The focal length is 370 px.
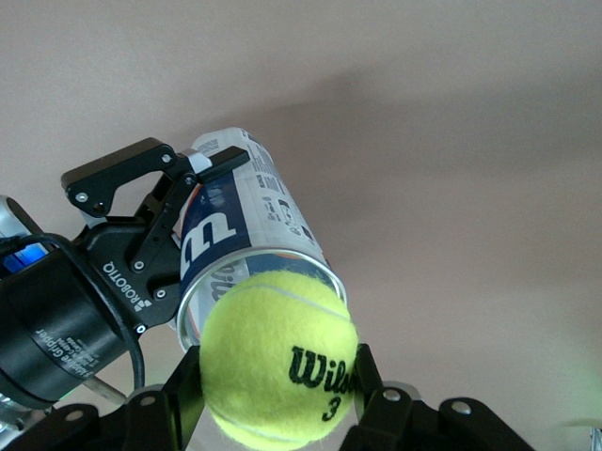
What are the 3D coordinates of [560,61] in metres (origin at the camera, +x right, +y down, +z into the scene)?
(0.215, -0.138, 0.301)

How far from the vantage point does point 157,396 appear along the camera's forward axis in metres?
0.113

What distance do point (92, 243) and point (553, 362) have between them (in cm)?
54.9

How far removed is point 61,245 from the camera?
0.192m

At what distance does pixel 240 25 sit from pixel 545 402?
0.621 metres

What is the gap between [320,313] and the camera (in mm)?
133

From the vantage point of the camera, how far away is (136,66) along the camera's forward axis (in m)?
0.363

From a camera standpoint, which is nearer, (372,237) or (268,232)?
(268,232)

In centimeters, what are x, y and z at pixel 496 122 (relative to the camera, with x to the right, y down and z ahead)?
(17.9, -9.7, 33.4)

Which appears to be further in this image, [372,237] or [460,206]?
[372,237]

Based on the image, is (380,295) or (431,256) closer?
(431,256)

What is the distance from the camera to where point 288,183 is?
0.403m

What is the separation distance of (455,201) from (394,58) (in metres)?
0.158

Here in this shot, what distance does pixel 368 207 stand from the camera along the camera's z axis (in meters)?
0.401

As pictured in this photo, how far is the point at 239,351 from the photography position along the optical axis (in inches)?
4.88

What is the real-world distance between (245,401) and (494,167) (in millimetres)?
334

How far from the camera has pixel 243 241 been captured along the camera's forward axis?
168 millimetres

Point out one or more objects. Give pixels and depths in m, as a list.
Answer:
- ball (279, 352): 0.122 m
